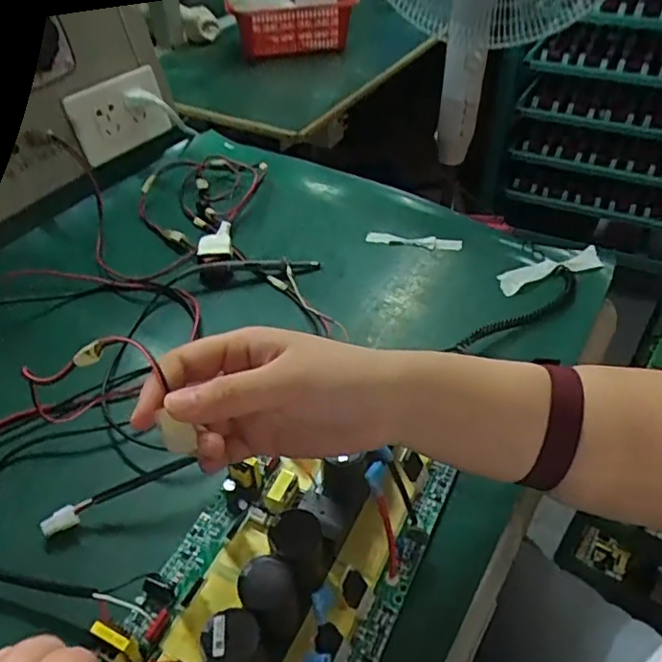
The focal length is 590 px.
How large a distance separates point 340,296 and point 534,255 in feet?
0.647

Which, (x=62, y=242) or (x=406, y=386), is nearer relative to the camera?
(x=406, y=386)

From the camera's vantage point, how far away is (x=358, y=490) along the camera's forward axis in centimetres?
37.6

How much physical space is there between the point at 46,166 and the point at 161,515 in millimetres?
364

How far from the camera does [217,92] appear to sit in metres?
0.936

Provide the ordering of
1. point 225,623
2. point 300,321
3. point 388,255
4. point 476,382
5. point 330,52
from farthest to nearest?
point 330,52 > point 388,255 > point 300,321 > point 476,382 > point 225,623

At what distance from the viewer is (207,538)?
371 mm

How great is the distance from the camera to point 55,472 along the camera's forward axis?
0.409m

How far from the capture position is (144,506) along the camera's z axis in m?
0.391

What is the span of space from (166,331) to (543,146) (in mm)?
1035

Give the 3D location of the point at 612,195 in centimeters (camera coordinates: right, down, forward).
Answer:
(62.9, -30.2, 131.5)

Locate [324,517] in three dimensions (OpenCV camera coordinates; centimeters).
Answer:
(-0.4, 11.4, 36.1)

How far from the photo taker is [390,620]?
1.103 ft

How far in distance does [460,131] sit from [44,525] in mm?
783

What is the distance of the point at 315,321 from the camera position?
1.640 ft

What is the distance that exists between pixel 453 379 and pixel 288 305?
242mm

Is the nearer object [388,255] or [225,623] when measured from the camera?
[225,623]

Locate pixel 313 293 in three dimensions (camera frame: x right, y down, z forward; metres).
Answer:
(-0.016, -0.034, 0.537)

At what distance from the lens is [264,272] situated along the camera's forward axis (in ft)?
1.793

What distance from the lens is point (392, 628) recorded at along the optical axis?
1.097 ft

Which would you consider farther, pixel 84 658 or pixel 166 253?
pixel 166 253

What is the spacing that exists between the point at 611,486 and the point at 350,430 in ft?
0.498

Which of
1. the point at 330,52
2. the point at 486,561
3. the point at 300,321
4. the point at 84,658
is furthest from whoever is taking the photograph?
the point at 330,52
